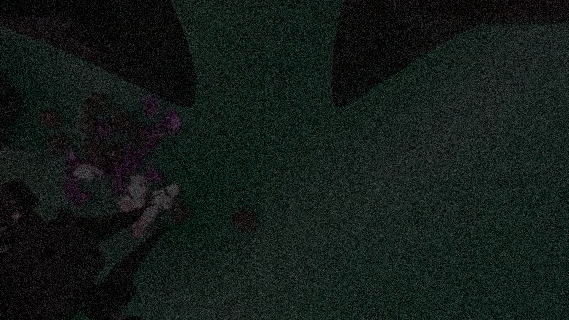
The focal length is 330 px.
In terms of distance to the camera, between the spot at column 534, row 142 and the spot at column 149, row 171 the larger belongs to the spot at column 149, row 171.
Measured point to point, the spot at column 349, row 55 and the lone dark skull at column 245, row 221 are 23.6 centimetres apart.
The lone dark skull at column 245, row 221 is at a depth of 29.7 centimetres.
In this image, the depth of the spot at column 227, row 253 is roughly 32.9 centimetres.
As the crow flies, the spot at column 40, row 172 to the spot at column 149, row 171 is 17.4 centimetres.
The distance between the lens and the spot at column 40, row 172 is 41.0 centimetres.
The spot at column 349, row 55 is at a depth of 8.2 centimetres.
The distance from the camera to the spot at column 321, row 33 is 24.5 centimetres.
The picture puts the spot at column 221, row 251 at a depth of 33.2 centimetres.
